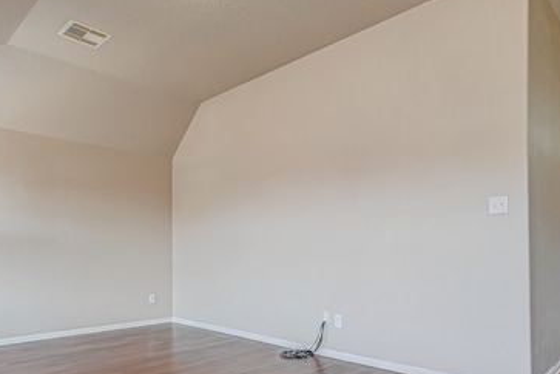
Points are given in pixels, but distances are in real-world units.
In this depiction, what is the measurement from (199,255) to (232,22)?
302 centimetres

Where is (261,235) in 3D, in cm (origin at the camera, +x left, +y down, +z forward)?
(19, 55, 458)

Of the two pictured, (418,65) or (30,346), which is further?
(30,346)

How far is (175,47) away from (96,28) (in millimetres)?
652

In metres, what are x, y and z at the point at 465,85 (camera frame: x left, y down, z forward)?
(-1.38, -0.74, 3.04)

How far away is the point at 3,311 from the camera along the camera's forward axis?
4587 mm

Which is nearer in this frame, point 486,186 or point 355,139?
point 486,186

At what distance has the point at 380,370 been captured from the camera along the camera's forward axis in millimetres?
3293

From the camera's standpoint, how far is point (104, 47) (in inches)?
157

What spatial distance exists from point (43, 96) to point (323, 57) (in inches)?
113

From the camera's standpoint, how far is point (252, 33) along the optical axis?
3787mm

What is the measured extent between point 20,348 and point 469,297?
4.36 m

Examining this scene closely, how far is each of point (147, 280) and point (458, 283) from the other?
4.16 metres

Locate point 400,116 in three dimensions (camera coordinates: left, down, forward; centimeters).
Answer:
(-101, -57, 342)

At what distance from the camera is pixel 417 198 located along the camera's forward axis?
10.6ft

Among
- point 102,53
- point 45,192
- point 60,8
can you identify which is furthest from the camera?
point 45,192

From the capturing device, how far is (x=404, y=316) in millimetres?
3215

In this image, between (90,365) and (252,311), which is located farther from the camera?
(252,311)

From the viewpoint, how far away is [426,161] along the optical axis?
3.21 metres

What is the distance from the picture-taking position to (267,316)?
174 inches

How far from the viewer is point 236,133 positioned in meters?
5.05

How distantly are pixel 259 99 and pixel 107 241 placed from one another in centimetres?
264

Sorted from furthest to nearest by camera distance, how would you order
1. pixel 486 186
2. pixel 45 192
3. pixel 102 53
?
pixel 45 192 → pixel 102 53 → pixel 486 186
